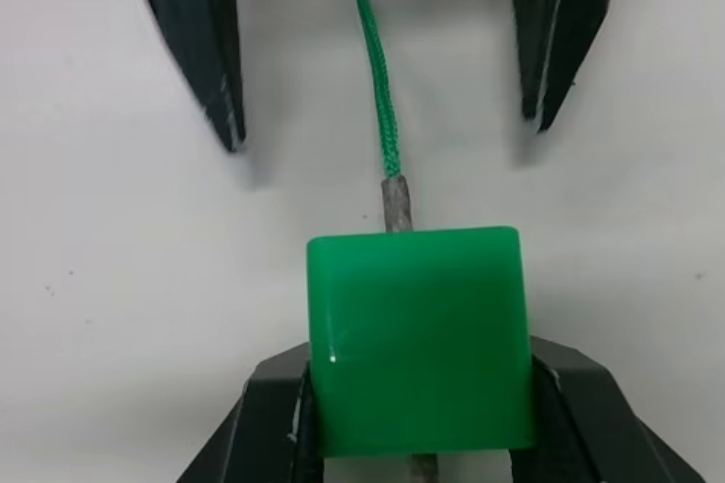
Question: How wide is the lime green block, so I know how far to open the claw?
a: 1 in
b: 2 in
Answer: a

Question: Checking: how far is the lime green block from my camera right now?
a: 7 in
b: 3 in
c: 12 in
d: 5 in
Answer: b

